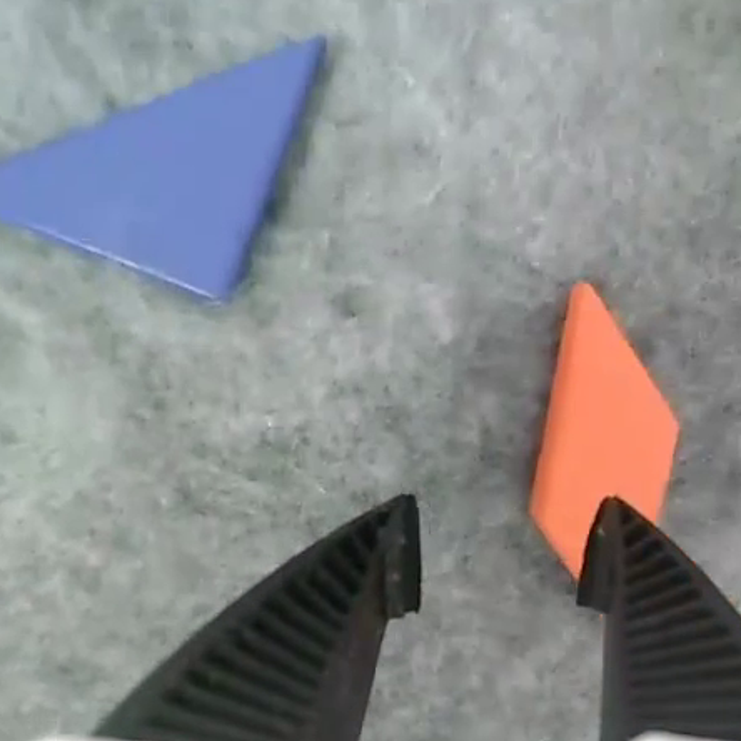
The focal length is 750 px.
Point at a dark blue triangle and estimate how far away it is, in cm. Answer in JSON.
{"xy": [156, 166], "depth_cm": 12.7}
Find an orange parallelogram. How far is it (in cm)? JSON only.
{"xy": [601, 424], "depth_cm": 14.7}
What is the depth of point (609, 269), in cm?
15.3
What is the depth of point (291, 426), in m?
0.147
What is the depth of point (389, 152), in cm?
14.0
